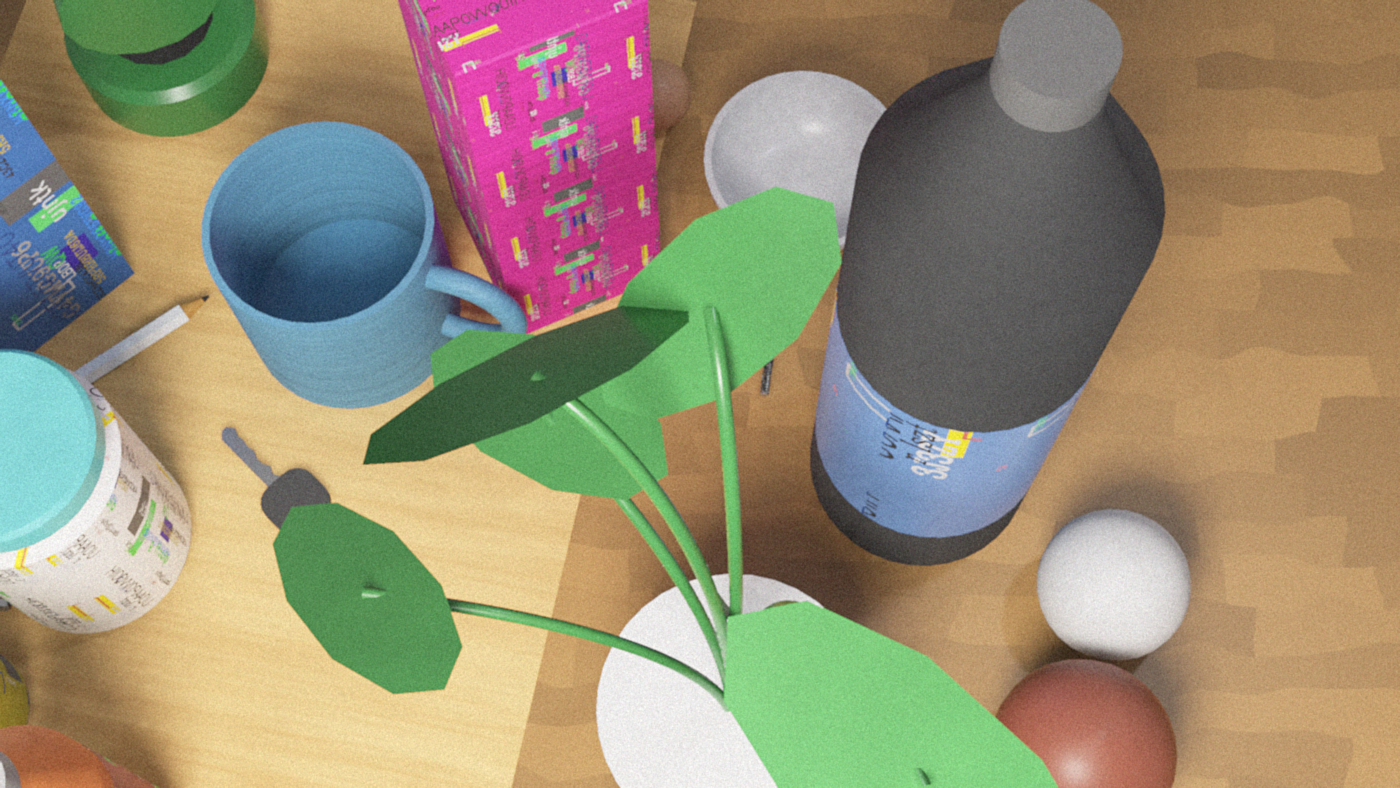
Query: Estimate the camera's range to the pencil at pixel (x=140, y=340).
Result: Around 74.1 cm.
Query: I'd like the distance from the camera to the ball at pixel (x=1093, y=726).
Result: Around 62.6 cm.
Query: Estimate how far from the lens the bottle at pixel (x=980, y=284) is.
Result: Around 48.9 cm.
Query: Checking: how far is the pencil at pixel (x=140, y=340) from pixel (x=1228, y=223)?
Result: Around 45.7 cm.
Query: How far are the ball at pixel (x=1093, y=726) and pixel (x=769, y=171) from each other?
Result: Around 27.8 cm.
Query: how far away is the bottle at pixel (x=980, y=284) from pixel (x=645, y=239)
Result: Around 25.2 cm.
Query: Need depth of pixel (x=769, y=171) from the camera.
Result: Around 77.4 cm.
